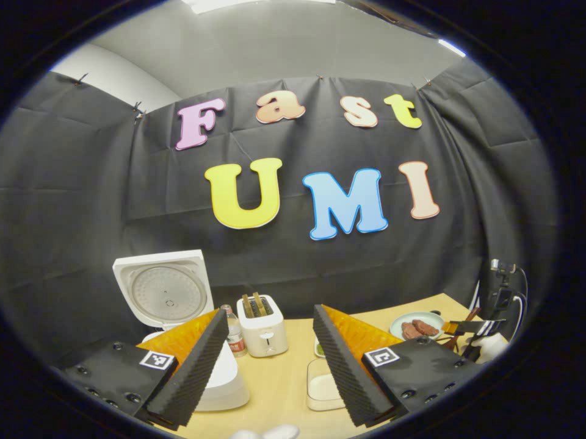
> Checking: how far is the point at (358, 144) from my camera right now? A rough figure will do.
About 88 centimetres
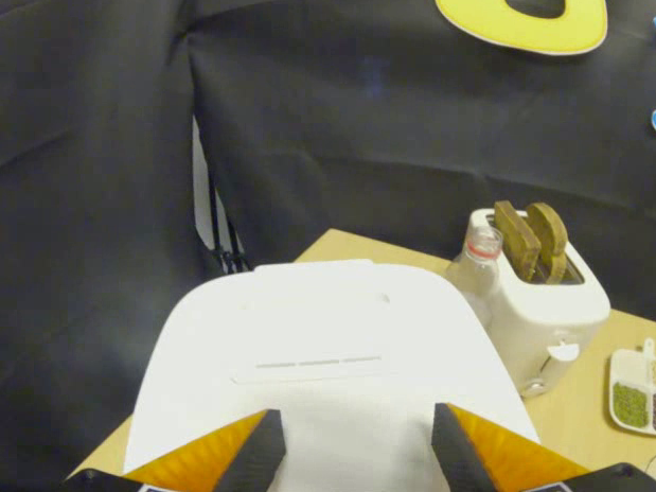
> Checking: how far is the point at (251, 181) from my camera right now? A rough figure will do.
About 62 centimetres
